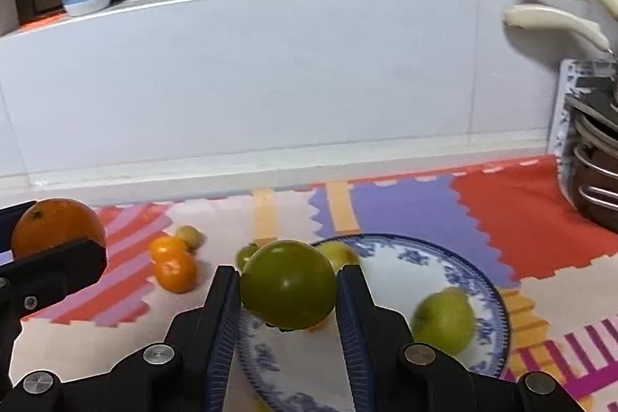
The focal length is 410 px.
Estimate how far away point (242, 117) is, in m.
0.461
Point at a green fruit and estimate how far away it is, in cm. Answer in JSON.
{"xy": [287, 283], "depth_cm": 10.9}
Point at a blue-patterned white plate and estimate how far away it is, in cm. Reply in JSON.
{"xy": [294, 371], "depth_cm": 27.1}
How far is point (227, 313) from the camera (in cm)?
9.5
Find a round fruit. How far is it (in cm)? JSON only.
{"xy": [50, 223], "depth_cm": 13.8}
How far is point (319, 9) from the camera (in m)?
0.410
